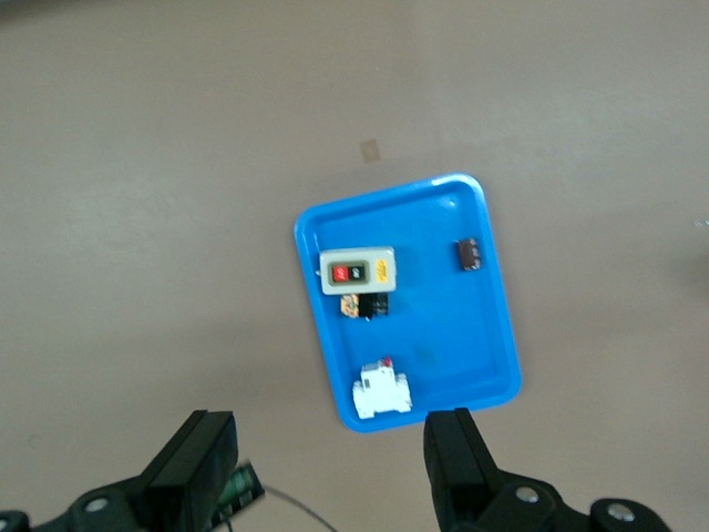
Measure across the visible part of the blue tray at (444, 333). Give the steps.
Actual size ≈ 26.2 cm
Edge pixels: (317, 326), (501, 282)
Apparent size = √((501 − 317)² + (326 − 282)²) = 189 px
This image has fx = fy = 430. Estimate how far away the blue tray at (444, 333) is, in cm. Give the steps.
Depth = focal length × actual size / apparent size = 430 × 26.2 / 189 = 59.6 cm
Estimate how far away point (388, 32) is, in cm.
58.8
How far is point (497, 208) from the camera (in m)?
0.61
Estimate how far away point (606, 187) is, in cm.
59.8
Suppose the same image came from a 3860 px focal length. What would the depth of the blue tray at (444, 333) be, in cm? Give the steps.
Depth = focal length × actual size / apparent size = 3860 × 26.2 / 189 = 535.1 cm
